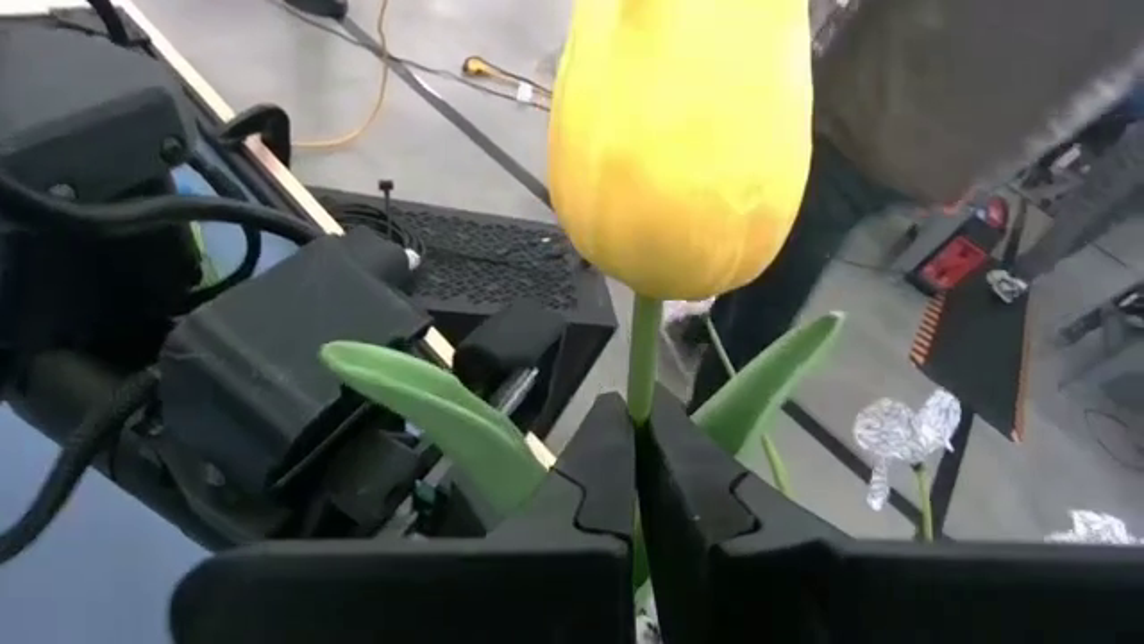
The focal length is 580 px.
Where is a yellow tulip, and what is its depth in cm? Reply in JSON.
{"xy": [681, 101], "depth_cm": 7.4}
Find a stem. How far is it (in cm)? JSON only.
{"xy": [649, 306], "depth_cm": 9.0}
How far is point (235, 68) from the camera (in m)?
2.010
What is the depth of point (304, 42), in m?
2.259
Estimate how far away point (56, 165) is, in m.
0.122
